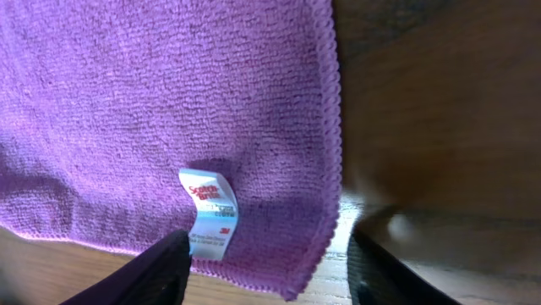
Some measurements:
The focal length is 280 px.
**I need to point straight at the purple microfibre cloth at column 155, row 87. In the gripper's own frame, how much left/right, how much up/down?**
Move the gripper 4.1 centimetres to the left and 5.1 centimetres up.

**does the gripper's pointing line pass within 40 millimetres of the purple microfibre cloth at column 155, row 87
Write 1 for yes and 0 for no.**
0

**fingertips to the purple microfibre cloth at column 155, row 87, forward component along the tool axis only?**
Still 2.8 centimetres.

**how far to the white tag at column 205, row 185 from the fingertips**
roughly 3.3 centimetres

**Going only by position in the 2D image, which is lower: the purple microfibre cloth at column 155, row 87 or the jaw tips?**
In the 2D image, the jaw tips appear lower than the purple microfibre cloth at column 155, row 87.

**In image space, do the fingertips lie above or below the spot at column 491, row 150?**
The fingertips appear below the spot at column 491, row 150 in the picture.

